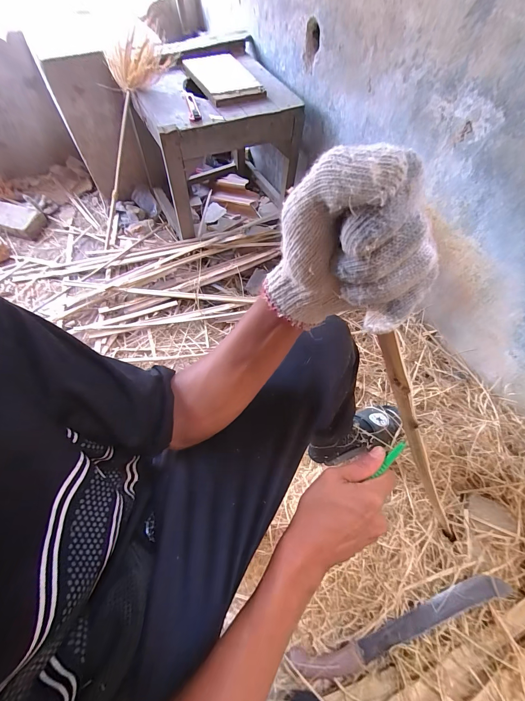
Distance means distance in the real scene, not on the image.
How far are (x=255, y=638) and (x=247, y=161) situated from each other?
5.671 feet

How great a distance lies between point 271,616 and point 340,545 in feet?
0.27

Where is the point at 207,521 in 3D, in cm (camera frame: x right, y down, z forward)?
(-6.3, 19.6, 34.2)

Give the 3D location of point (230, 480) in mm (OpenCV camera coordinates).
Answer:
(-38, 152, 350)

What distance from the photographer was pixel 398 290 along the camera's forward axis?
0.568 ft

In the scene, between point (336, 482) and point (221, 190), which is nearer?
point (336, 482)

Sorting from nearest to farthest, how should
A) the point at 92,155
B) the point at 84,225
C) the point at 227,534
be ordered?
the point at 227,534 < the point at 92,155 < the point at 84,225

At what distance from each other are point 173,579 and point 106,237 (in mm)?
1270

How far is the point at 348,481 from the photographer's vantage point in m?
0.30

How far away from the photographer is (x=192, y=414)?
0.32m

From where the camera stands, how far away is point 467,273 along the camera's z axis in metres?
0.71

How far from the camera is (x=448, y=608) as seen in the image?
0.54m

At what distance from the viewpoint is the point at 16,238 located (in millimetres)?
1234

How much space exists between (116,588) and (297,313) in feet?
1.08

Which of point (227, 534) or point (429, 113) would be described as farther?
point (429, 113)

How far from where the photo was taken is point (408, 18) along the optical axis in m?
0.58

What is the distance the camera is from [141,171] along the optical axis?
1.27 metres

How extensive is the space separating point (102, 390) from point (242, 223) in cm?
104.2

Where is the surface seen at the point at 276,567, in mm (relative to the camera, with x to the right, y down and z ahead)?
(12, 194, 266)

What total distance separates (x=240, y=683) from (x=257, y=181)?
1617mm

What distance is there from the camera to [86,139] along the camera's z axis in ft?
3.76

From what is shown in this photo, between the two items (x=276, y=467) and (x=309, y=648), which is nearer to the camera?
(x=276, y=467)

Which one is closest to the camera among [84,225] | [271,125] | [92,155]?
[271,125]
